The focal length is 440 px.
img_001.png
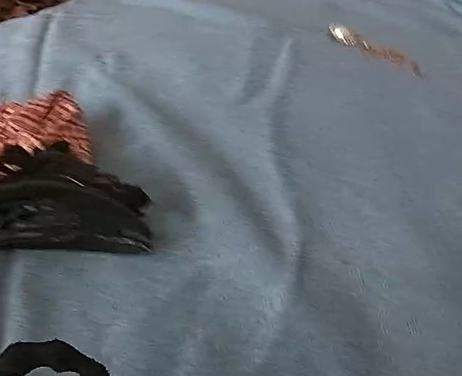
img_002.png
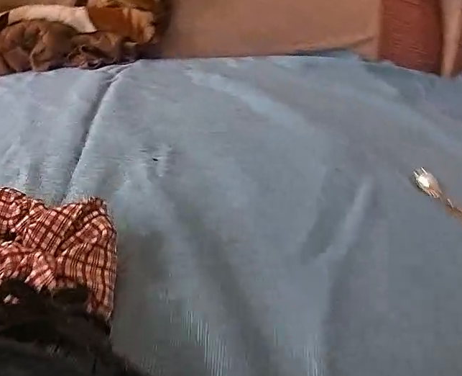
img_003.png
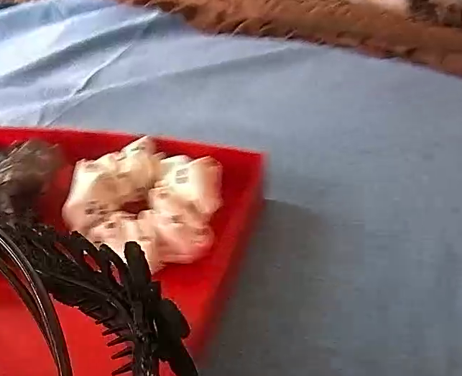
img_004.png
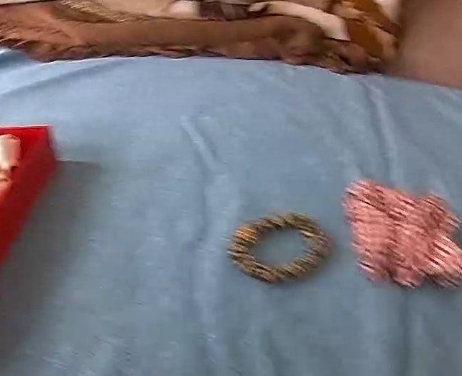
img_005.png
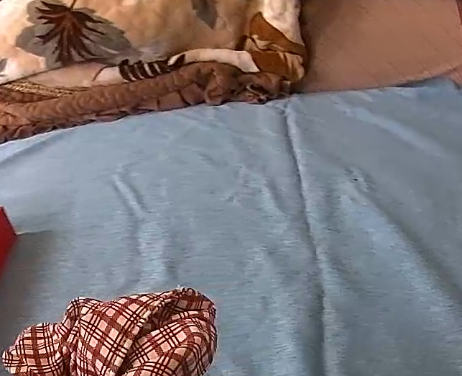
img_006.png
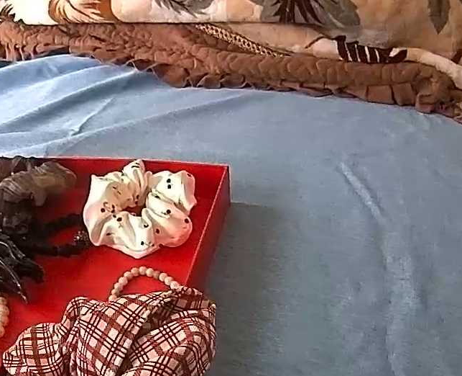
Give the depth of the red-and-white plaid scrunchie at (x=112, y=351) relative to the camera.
Roughly 111 mm.
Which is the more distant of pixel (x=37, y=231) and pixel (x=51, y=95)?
Pixel (x=51, y=95).
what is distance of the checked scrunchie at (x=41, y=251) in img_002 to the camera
Roughly 184 mm.
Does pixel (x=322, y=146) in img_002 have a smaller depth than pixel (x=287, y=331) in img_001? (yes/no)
No.
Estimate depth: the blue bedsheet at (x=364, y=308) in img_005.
Roughly 289 mm.
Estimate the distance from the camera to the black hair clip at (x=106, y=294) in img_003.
Roughly 127 mm.
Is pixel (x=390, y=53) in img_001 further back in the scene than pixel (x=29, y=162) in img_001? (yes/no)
Yes.
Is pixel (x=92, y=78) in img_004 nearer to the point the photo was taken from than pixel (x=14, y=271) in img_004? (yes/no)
No.
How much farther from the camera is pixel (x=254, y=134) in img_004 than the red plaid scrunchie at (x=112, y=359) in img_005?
276 mm.
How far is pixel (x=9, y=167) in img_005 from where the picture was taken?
Roughly 508 mm.
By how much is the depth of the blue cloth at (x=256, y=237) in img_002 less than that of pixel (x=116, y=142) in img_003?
42 mm.
